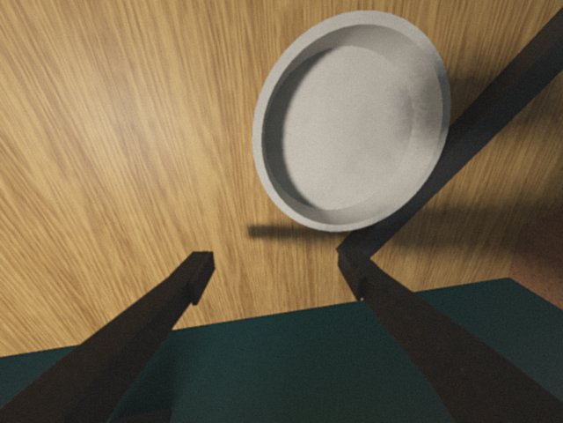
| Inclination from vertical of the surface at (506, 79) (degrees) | 0 |
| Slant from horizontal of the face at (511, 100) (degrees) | 0 |
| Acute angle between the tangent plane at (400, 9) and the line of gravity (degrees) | 90 |
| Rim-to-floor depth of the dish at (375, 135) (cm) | 2.0 |
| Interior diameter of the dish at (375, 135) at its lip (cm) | 10.4 |
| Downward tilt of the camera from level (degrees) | 65 |
